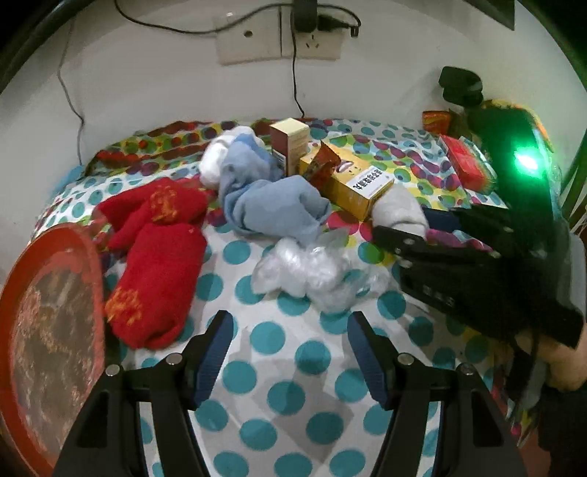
please estimate depth for the spot at x=429, y=254
a) 11.8 cm
b) 19.4 cm
c) 7.2 cm
Answer: a)
please estimate depth for the spot at x=269, y=86
a) 17.2 cm
b) 25.8 cm
c) 38.9 cm
d) 58.6 cm
Answer: b)
please estimate depth for the spot at x=394, y=315
a) 22.8 cm
b) 34.0 cm
c) 15.3 cm
d) 10.3 cm
Answer: c)
please estimate depth for the spot at x=370, y=286
a) 10.1 cm
b) 45.8 cm
c) 16.7 cm
d) 27.7 cm
Answer: c)
